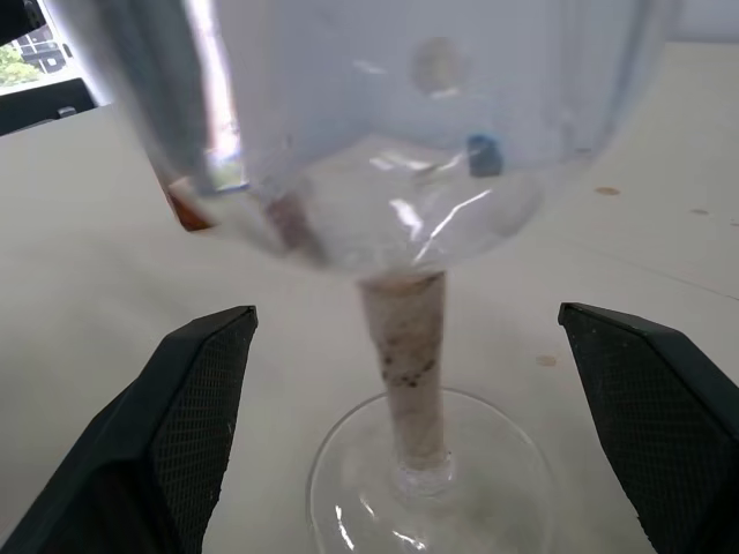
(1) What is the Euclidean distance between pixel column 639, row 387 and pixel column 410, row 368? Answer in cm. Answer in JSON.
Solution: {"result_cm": 4.1}
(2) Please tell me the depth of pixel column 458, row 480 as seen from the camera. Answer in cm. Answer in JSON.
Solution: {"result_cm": 12.2}
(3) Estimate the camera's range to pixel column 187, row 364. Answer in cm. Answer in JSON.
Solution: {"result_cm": 6.9}
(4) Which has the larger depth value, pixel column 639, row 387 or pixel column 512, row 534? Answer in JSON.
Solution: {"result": "pixel column 512, row 534"}
